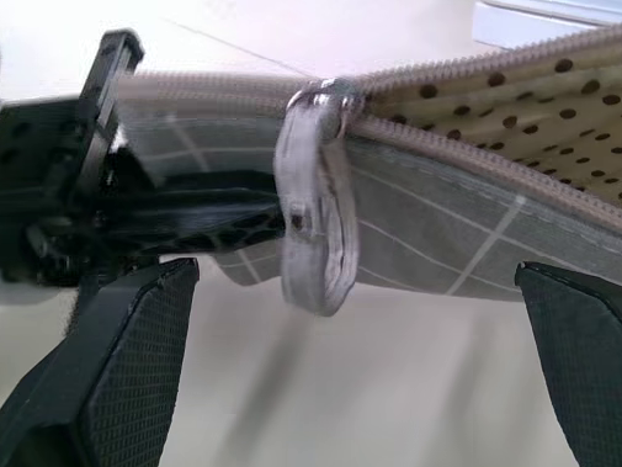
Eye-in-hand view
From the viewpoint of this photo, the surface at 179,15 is 456 mm away.
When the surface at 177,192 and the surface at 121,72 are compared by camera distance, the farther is the surface at 121,72.
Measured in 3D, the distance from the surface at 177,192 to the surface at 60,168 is 29 mm.
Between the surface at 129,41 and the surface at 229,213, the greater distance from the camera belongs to the surface at 129,41.
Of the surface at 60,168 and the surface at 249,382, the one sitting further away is the surface at 249,382.
